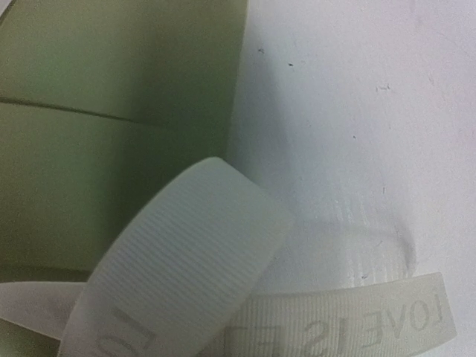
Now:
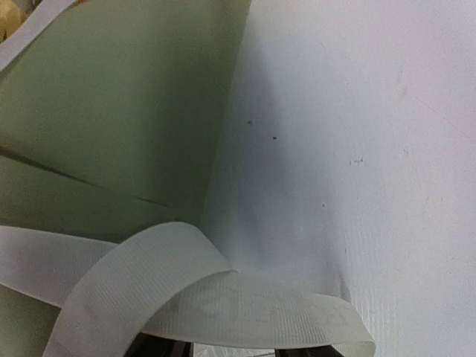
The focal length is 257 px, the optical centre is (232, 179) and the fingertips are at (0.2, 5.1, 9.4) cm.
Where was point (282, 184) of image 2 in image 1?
[305, 114]
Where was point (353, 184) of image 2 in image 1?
[383, 113]
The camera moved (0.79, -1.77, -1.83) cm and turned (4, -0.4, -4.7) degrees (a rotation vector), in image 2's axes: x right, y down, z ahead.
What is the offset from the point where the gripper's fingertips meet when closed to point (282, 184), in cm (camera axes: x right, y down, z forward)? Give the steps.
Match in image 1: (305, 114)
Lens distortion: small
Without the rotation = (305, 114) rotated by (-4, 0.4, 4.7) degrees = (310, 139)
Disparity in y = 139 - 184 = -45 px
Pixels from centre = 139 - 179 = -40 px
Depth = (focal length × move down - pixels from centre × move ahead) / disparity = (257 × (-1.77) - (-40) × (-1.83)) / (-45) = (-454.89 - 73.2) / (-45) = -528.09 / (-45) = 11.7 cm
Right of the camera = (x - centre x) × depth / focal length = (282 - 232) × 11.7 / 257 = 2.3 cm
Down from the camera = (y - centre y) × depth / focal length = (184 - 179) × 11.7 / 257 = 0.2 cm
From the fingertips = (right, down, depth) - fingertips = (2.3, 0.2, 11.7) - (0.2, 5.1, 9.4) = (2.1, -4.9, 2.3) cm
If I closed now, would that point be between the fingertips? no
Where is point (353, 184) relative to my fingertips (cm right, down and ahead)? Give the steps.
Match in image 1: (383, 113)
Lens distortion: too large to triangulate
Depth ≈ 10.8 cm
Right of the camera ≈ 5.5 cm
Down from the camera ≈ 0.3 cm
From the fingertips = (right, down, depth) - fingertips = (5.5, 0.3, 10.8) - (0.2, 5.1, 9.4) = (5.3, -4.8, 1.4) cm
If I closed now, would that point be between the fingertips? no
